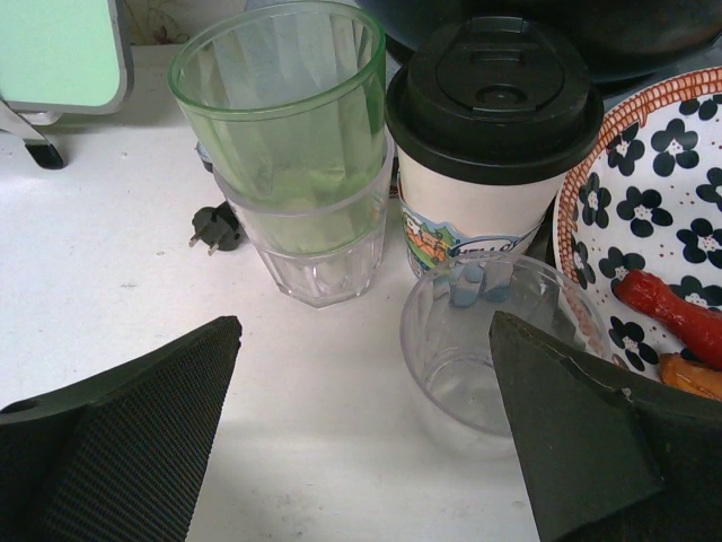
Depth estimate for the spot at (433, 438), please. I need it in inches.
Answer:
around 8 in
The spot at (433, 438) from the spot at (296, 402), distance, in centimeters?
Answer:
around 7 cm
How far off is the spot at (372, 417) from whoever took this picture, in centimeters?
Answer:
around 22 cm
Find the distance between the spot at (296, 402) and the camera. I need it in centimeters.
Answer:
around 23 cm
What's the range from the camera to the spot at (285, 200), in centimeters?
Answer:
around 18 cm
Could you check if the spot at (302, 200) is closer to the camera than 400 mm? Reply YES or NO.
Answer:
YES
